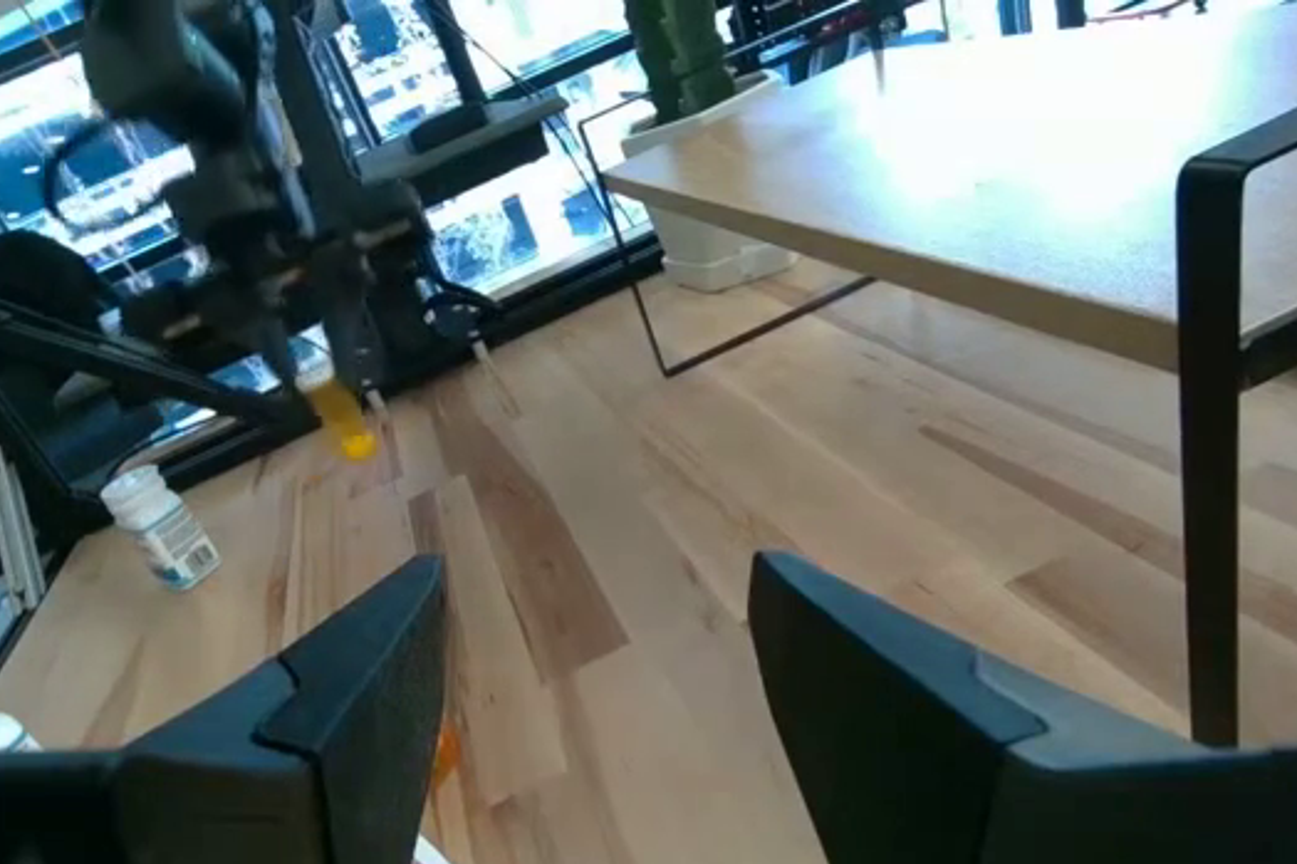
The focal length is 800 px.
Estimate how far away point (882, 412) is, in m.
0.424
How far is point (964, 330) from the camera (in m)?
0.462
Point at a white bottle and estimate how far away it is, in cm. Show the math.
Location: (149, 508)
Edges: (123, 475), (199, 579)
Span in the image = √((199 - 123)² + (579 - 475)²) = 129 px
Real span ≈ 8.9 cm
Depth = focal length × real span / span in the image = 800 × 8.9 / 129 = 55.2 cm
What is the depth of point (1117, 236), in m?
0.190
